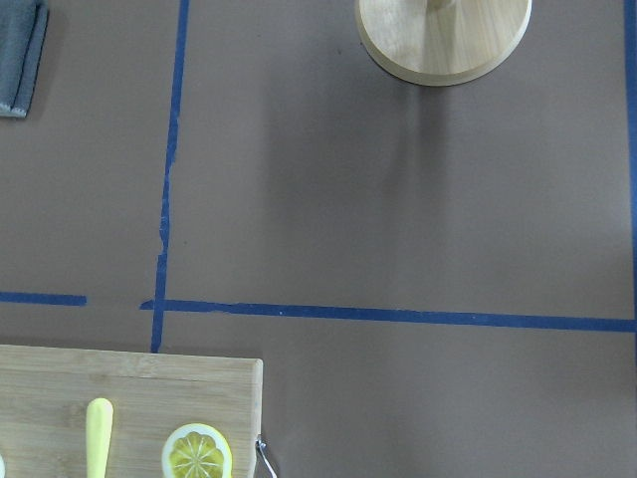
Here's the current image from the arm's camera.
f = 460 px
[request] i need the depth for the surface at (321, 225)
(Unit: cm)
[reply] roughly 40.5 centimetres
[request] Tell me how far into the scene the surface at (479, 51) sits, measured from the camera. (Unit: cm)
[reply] roughly 39.1 centimetres
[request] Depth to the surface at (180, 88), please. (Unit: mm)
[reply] roughly 440 millimetres
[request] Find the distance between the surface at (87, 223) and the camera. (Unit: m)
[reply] roughly 0.438 metres
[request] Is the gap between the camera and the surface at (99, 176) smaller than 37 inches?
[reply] yes
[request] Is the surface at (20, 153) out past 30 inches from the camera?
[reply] no
